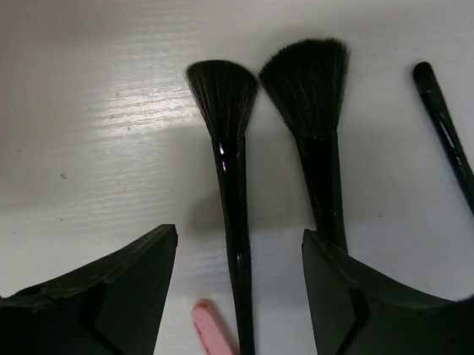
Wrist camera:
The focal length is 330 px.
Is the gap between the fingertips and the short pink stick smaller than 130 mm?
Yes
